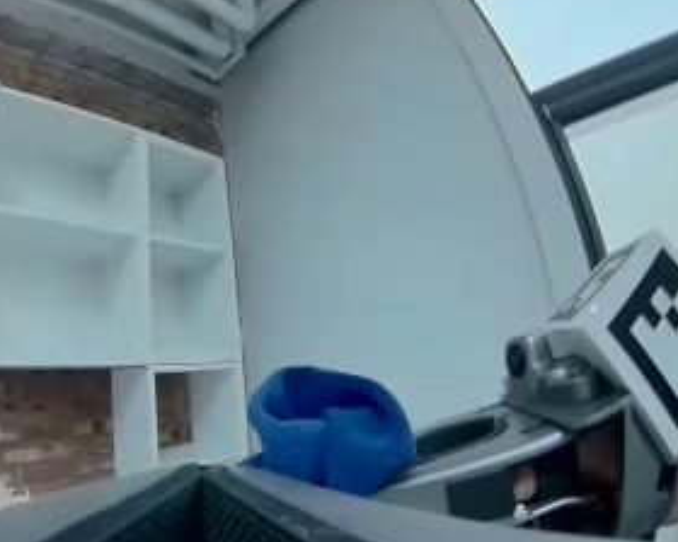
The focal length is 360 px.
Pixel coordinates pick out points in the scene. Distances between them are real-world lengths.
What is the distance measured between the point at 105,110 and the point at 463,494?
1462mm

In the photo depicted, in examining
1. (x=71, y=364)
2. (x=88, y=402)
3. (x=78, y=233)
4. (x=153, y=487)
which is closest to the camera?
(x=153, y=487)

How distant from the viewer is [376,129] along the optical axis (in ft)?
3.94

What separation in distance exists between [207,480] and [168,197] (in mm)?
1207

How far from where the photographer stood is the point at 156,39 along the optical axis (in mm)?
1177

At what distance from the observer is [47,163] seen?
783 millimetres

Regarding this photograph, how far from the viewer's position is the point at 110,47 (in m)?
1.14

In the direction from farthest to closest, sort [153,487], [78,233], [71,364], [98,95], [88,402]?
[98,95]
[88,402]
[78,233]
[71,364]
[153,487]

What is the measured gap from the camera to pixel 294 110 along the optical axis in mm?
1389

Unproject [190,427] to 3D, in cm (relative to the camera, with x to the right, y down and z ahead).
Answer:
(-44.1, 50.2, 102.6)

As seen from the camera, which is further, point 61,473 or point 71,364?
point 61,473

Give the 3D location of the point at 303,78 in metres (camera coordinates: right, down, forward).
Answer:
(-0.098, -0.754, 1.382)

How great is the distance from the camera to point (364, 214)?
3.906ft

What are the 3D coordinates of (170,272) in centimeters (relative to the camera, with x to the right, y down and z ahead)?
(-51.4, 0.0, 105.4)

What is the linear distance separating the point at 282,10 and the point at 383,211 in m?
1.03

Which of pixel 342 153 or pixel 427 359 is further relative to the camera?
pixel 342 153

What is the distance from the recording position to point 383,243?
45.12 inches

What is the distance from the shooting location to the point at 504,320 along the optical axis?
94.6 centimetres

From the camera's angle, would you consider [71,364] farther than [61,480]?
No

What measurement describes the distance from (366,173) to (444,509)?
1.14 meters

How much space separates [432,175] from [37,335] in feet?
3.79

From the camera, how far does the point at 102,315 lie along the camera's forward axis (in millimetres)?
833

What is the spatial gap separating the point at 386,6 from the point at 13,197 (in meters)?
1.37
